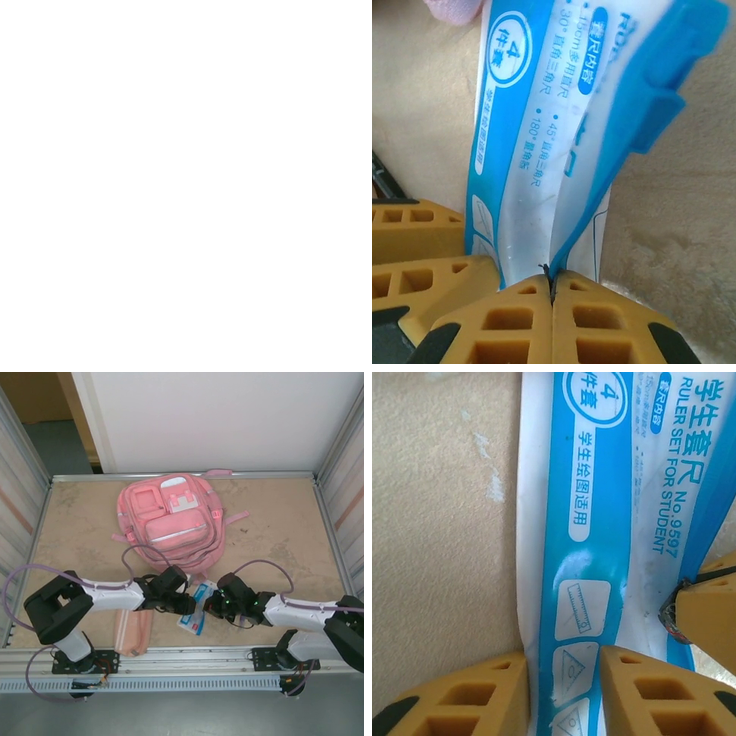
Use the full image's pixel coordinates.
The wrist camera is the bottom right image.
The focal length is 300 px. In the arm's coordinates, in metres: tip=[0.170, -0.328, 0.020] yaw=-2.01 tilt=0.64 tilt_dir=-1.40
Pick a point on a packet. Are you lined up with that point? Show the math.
Packet: at (593, 523)
Spot straight below the gripper: (562, 660)
Offset right in the picture ≈ 0.003 m
Offset up in the picture ≈ 0.042 m
Picture right, in the arm's axes = (cos(yaw), sin(yaw)) = (cos(-2.01), sin(-2.01)) = (-0.425, -0.905)
Picture up, in the arm's axes = (-sin(yaw), cos(yaw)) = (0.905, -0.425)
Move = offset right · picture right + offset up · picture up = 0.003 · (-0.425, -0.905) + 0.042 · (0.905, -0.425) = (0.037, -0.021) m
Goal = tip + move = (0.170, -0.328) + (0.037, -0.021) = (0.207, -0.349) m
Length of the move = √(0.037² + (-0.021)²) = 0.043 m
Lined up (within 0.02 m)? 0.043 ≥ 0.02, so no
